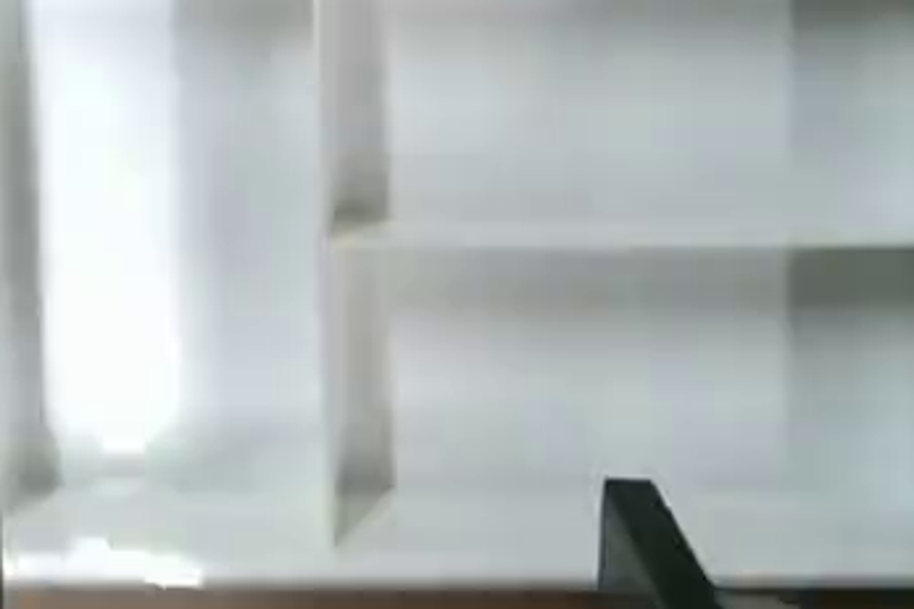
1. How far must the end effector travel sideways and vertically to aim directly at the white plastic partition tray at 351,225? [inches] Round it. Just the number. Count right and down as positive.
[+0, -1]
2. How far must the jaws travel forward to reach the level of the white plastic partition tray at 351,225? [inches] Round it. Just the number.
3
